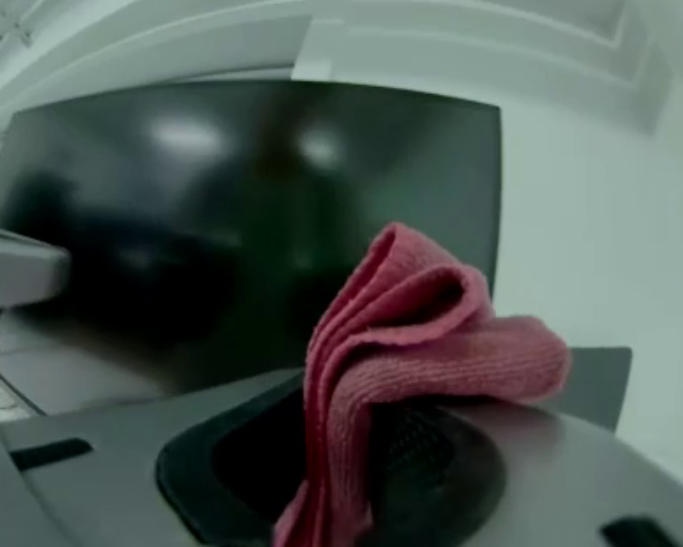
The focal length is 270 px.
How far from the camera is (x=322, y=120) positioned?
6.76 inches

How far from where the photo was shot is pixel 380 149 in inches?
6.71

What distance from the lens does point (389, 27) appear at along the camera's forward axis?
540 mm

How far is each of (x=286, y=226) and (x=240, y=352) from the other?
90 mm

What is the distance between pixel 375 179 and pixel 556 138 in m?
0.626

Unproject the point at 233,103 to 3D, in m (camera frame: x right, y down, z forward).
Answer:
(-0.085, -0.132, 0.174)

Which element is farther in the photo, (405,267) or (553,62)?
(553,62)

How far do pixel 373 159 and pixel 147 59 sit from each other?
121.2cm

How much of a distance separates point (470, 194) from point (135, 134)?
0.909ft

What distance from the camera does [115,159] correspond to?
6.94 inches

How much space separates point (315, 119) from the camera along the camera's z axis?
0.564 ft

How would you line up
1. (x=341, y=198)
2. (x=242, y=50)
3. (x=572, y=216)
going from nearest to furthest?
(x=341, y=198) → (x=572, y=216) → (x=242, y=50)

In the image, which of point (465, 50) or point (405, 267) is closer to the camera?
point (405, 267)

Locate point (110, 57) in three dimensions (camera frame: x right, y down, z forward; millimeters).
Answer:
(-975, -875, 667)

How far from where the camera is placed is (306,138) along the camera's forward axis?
0.565 feet

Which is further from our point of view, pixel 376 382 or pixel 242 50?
pixel 242 50

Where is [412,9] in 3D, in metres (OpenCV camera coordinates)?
(0.213, -0.747, 0.536)

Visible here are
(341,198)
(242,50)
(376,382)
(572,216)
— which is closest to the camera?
(376,382)

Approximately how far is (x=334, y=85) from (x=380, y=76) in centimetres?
49.6

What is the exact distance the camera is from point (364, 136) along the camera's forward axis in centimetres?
17.1

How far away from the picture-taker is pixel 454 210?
167 mm

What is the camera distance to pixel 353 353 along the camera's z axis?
0.081m

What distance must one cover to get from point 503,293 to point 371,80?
0.559 metres
